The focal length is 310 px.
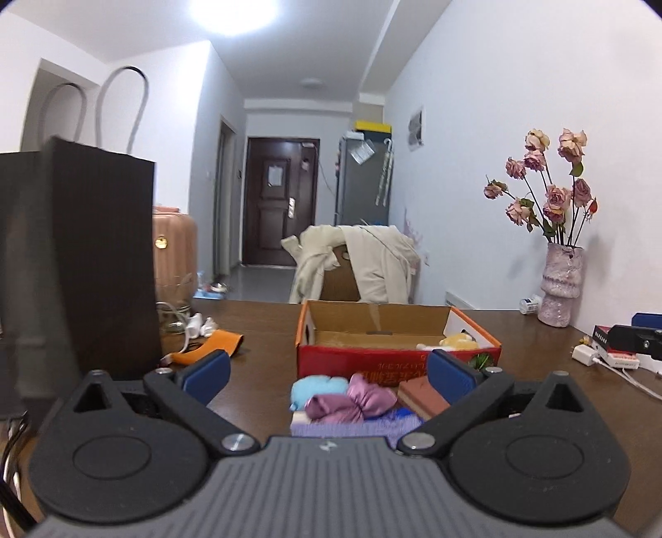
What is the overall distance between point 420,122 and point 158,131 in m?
2.37

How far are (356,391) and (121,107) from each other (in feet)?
11.34

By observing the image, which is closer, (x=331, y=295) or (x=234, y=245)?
(x=331, y=295)

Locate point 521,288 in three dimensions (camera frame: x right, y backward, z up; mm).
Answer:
(738, -1034, -46)

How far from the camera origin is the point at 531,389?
0.08m

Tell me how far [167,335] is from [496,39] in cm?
172.0

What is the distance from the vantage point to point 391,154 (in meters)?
3.02

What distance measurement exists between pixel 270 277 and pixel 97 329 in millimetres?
4030

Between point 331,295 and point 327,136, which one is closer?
point 331,295

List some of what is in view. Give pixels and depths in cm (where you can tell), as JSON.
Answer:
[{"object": "purple satin bow", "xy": [352, 404], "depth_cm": 31.8}, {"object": "red-brown block", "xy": [420, 397], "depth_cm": 36.7}, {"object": "tall black paper bag", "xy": [79, 265], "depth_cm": 22.1}, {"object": "open red cardboard box", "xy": [397, 364], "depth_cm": 42.8}, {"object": "orange strap", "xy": [207, 348]}, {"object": "lavender knit", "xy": [356, 428], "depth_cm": 28.3}]

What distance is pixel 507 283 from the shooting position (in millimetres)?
1128

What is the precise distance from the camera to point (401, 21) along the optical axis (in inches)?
68.03

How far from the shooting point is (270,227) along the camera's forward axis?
15.774ft

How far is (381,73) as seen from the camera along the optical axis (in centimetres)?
278.2

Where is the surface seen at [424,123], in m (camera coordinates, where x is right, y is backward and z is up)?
(0.720, -2.074, 1.164)

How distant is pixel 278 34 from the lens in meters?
2.27

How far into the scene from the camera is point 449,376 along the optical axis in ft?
0.38

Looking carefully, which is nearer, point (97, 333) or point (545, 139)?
point (97, 333)
